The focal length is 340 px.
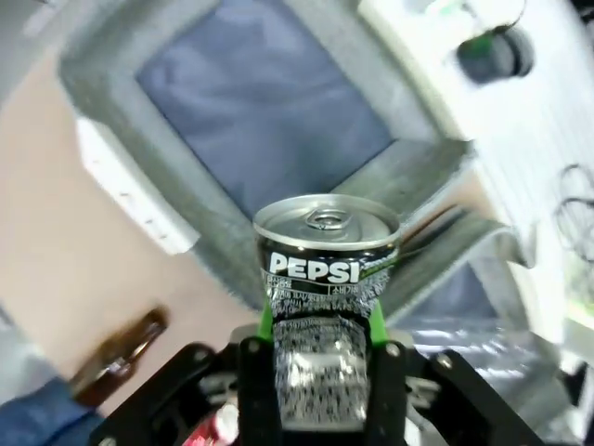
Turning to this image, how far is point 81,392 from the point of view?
1.035 ft

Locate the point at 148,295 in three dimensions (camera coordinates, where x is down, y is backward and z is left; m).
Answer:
(0.069, -0.336, 0.151)

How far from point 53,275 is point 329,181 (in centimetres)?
32.6

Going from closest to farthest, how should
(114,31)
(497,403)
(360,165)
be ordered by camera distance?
(497,403), (114,31), (360,165)

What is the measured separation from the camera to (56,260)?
31.0 centimetres

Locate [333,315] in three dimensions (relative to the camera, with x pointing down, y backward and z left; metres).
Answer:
(0.029, -0.113, -0.015)

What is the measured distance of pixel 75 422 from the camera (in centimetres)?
33.3

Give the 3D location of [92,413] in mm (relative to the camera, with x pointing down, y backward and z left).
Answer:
(237, -339, 257)

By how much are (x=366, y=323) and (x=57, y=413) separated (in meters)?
0.449

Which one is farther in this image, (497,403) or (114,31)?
(114,31)

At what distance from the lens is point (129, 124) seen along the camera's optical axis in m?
0.296

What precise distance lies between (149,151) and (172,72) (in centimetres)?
8.5

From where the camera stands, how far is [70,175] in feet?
0.986

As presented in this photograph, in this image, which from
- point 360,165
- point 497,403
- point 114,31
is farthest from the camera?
point 360,165

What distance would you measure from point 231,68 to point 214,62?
1.9cm

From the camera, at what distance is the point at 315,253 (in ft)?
0.370

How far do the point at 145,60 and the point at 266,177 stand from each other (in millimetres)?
179

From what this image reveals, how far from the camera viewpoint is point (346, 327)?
11.0 cm

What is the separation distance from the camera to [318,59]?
326 mm

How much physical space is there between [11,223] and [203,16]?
0.314 metres

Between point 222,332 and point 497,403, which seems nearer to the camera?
point 497,403

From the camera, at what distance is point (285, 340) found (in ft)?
0.358
